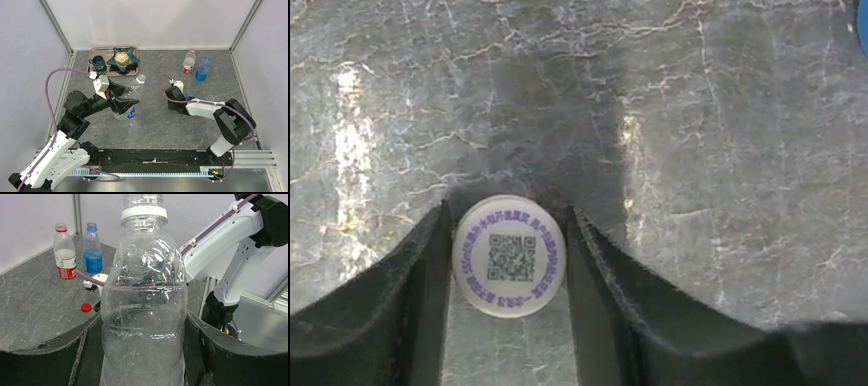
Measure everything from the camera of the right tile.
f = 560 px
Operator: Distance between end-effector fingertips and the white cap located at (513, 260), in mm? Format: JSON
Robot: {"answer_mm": 11}
